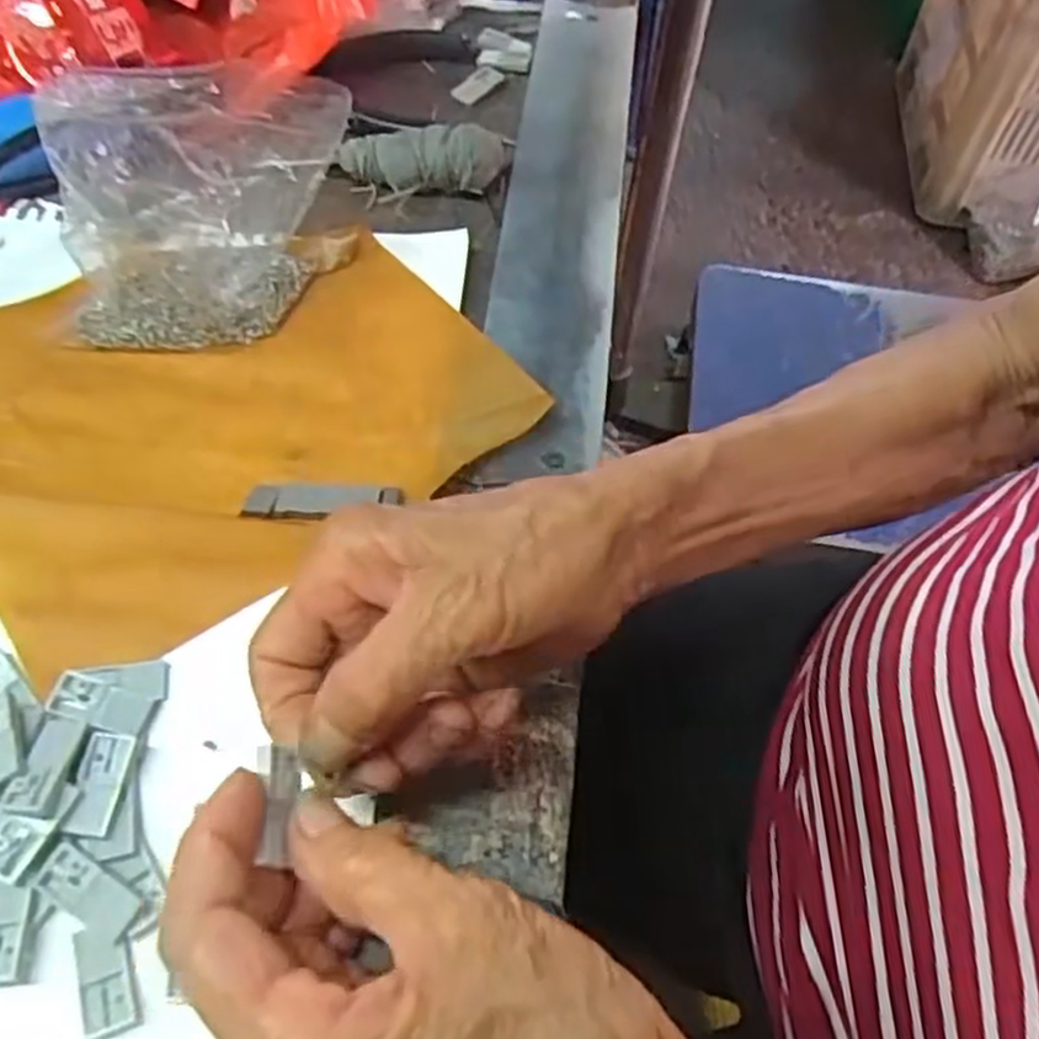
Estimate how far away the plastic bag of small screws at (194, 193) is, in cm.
35.3
